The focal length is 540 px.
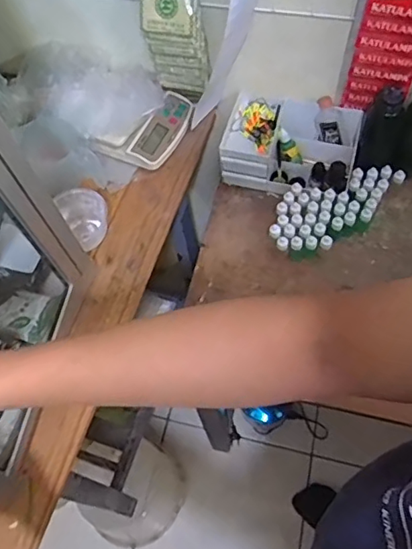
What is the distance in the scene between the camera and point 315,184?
0.917 metres

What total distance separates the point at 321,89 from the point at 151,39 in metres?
0.298

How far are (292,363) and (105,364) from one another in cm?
12.9

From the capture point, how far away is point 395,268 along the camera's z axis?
0.880 m

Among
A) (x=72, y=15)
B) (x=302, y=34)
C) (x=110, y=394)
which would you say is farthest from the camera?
(x=72, y=15)

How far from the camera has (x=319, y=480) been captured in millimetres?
1426

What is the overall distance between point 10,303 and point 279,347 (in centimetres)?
47.5

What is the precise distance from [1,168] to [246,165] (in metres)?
0.471

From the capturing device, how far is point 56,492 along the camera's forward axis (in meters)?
0.725

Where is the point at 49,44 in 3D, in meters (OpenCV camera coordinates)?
(-0.287, -0.419, 0.933)

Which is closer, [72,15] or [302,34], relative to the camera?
[302,34]

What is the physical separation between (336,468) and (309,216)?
0.815 metres

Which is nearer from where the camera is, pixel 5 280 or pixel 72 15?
pixel 5 280

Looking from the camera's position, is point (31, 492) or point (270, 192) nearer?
point (31, 492)

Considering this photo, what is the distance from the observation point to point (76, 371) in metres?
0.374

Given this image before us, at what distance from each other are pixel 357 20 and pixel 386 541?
2.194ft

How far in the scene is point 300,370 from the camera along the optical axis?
0.388m

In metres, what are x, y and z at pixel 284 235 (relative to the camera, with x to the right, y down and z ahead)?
(0.129, -0.065, 0.875)

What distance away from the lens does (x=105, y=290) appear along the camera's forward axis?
0.812 metres

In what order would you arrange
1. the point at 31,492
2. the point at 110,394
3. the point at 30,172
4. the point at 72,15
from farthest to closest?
the point at 72,15 > the point at 31,492 > the point at 30,172 > the point at 110,394

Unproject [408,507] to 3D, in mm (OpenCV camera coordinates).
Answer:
(120, 136, 339)

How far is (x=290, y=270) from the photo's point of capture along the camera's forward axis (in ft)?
2.933

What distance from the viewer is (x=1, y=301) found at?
739mm
